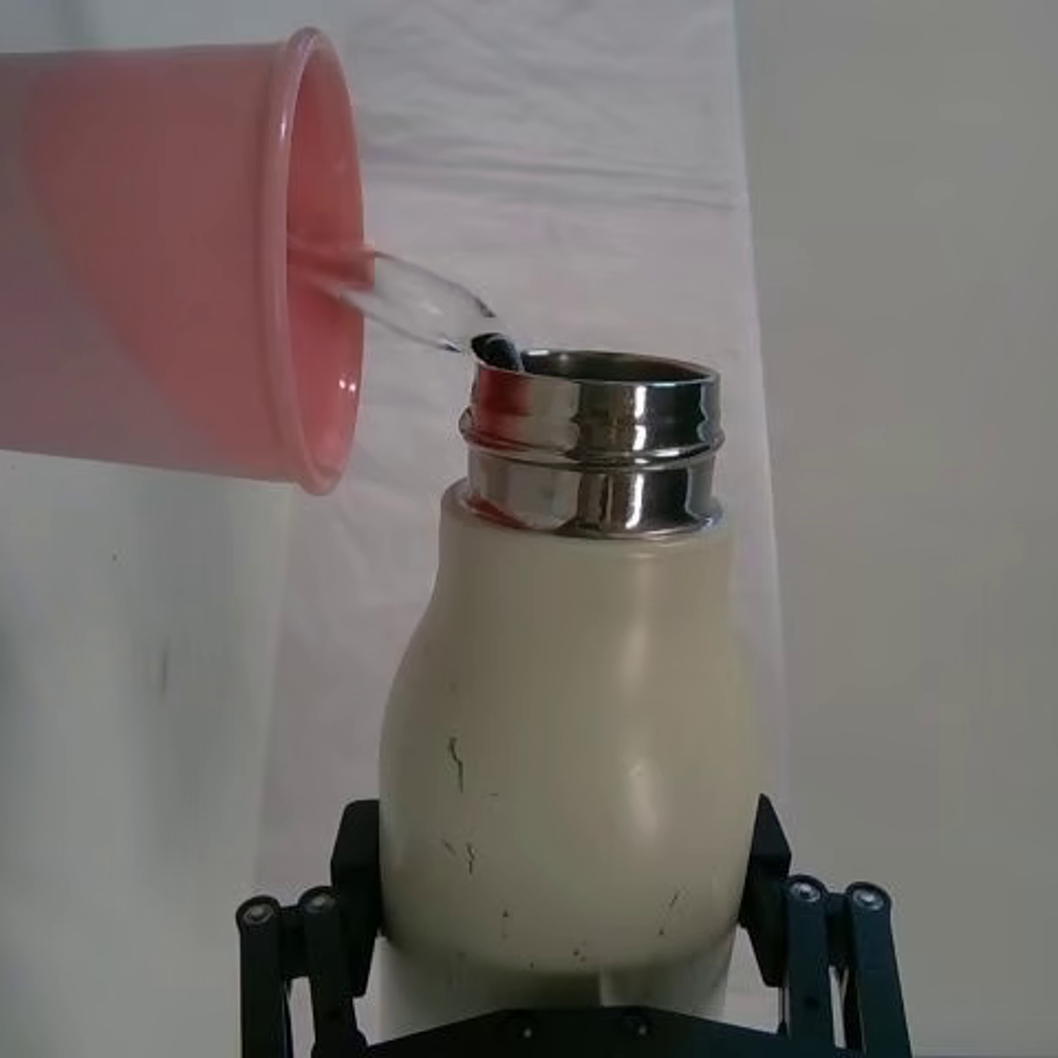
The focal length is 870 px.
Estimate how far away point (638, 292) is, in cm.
61.7
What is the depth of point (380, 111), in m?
0.646
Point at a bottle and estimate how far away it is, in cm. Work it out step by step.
Location: (571, 783)
Edges: (390, 694), (745, 691)
Span in the image = sqrt((745 - 390)^2 + (694 - 691)^2) = 355 px
Actual span: about 6.0 cm
Distance = focal length * actual span / span in the image = 870 * 6.0 / 355 = 14.7 cm
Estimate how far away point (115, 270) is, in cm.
10.4
